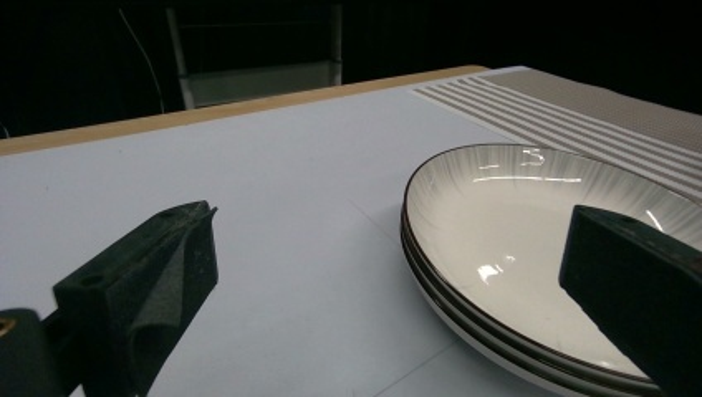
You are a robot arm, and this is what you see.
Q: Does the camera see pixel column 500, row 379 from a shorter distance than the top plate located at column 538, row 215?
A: yes
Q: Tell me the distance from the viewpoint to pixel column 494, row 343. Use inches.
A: It's 5.7 inches away.
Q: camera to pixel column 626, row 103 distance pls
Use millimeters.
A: 504 millimeters from the camera.
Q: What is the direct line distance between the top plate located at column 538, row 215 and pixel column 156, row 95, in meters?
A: The distance is about 1.616 meters.
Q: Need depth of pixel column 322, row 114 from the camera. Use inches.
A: That's 17.0 inches.
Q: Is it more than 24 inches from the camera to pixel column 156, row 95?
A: yes
